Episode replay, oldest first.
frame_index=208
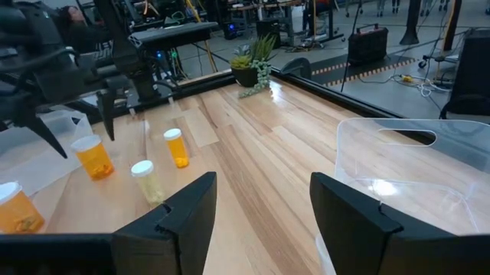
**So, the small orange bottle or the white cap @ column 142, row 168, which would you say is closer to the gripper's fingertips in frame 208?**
the white cap

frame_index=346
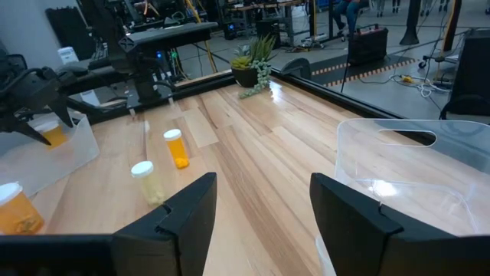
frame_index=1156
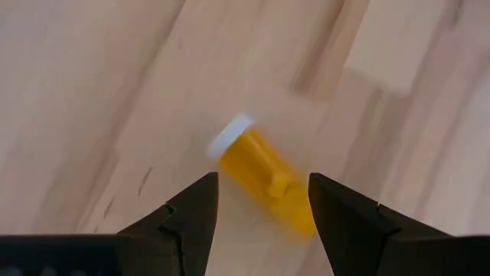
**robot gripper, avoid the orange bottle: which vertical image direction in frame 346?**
up

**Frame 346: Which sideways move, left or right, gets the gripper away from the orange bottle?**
right

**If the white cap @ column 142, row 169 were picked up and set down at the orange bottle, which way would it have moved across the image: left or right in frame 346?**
left

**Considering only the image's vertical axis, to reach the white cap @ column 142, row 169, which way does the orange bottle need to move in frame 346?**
up

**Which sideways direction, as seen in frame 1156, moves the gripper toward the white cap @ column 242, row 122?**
left

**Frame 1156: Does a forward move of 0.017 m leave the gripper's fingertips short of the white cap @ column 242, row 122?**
yep

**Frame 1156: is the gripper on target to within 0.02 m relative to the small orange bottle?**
yep

